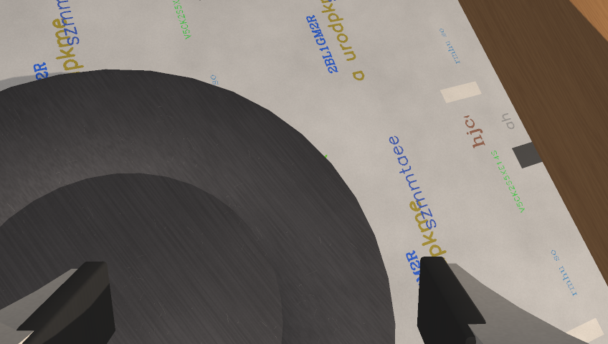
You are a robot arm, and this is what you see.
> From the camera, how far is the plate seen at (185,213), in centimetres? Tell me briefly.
24.2 cm from the camera.
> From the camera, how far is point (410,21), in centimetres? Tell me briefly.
32.3 cm from the camera.
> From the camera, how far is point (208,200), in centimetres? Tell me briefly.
24.7 cm from the camera.
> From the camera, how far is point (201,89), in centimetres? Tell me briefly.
25.7 cm from the camera.
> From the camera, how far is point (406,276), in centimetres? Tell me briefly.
26.0 cm from the camera.
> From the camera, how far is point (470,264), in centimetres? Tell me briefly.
27.1 cm from the camera.
